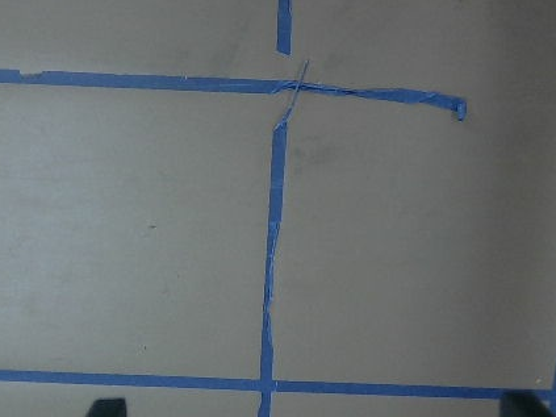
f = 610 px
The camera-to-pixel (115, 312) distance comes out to 0.486 metres.
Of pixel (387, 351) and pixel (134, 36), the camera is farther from pixel (387, 351).
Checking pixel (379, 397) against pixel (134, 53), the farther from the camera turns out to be pixel (379, 397).
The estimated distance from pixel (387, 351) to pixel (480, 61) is 0.236 metres.
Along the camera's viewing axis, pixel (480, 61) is 0.443 metres out.
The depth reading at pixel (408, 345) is 0.498 metres.
